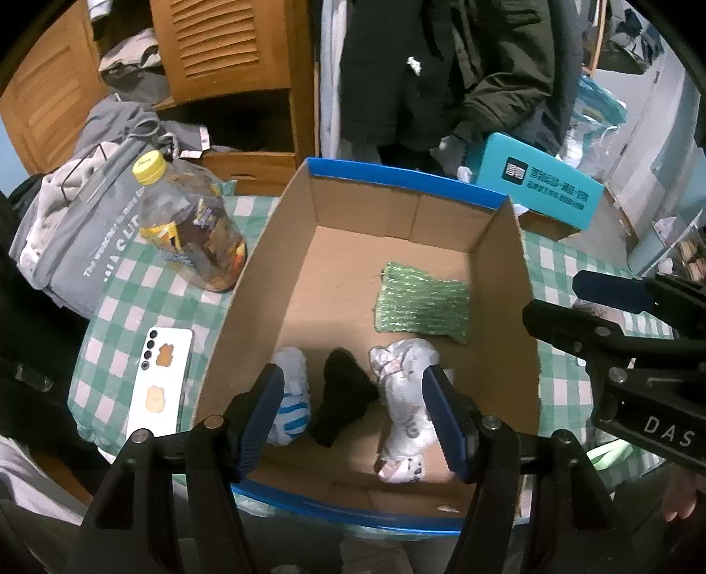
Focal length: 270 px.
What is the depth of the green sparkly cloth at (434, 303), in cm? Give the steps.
Physical size: about 10.6 cm
Edge pixels: (377, 296), (469, 308)
Size in pixels = sqrt((469 - 377)^2 + (308 - 296)^2) = 93 px
Distance = focal length * physical size / size in pixels = 270 * 10.6 / 93 = 30.8 cm
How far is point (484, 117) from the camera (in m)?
0.37
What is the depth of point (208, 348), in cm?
28.3
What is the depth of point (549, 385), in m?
0.26
